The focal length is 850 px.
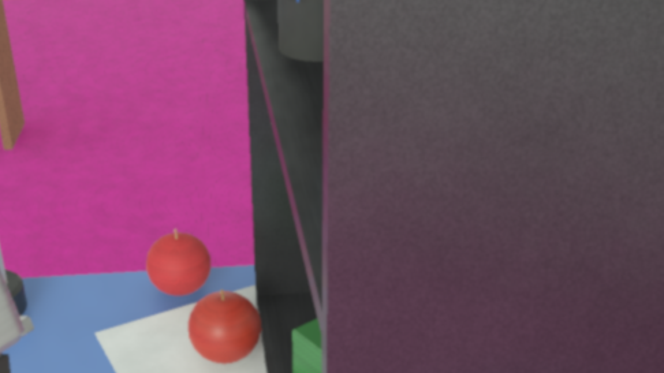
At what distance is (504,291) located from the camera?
12.39 inches

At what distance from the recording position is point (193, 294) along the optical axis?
89.1 centimetres

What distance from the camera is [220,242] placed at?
7.877 ft

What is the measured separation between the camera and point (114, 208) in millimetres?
2576

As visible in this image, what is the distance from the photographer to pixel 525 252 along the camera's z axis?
12.13 inches

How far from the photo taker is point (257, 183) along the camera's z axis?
31.93 inches

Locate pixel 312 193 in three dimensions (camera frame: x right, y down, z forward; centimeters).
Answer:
(-1.0, 0.3, 41.3)

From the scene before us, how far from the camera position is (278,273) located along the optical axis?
861 mm

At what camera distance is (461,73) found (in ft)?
0.896

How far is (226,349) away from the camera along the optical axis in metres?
0.756
